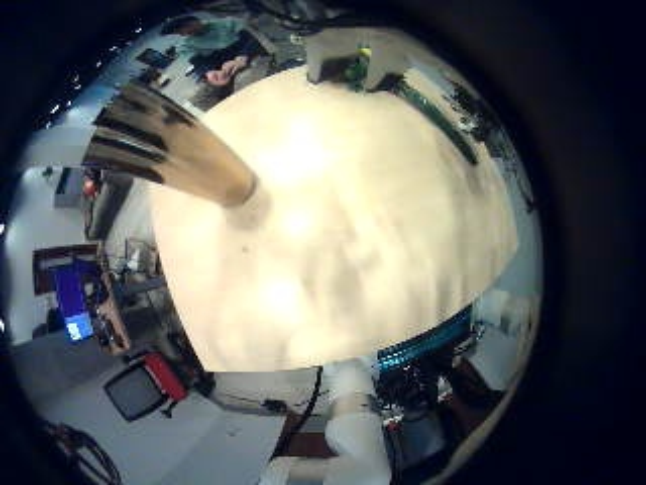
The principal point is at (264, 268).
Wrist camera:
Measured in 3D, the distance from pixel (x=144, y=308) to pixel (x=152, y=362) is 96 centimeters.
The 3D distance between pixel (x=352, y=340) and pixel (x=283, y=197) comes to 32 centimeters.
For pixel (x=352, y=340) versus pixel (x=152, y=362), closer to the camera is pixel (x=352, y=340).
The z-distance from the camera to pixel (x=263, y=201) is 29 centimeters.
The z-distance from the camera to pixel (x=154, y=209) is 42 centimeters.
Looking through the camera, pixel (x=283, y=197) is about 28 centimeters away.
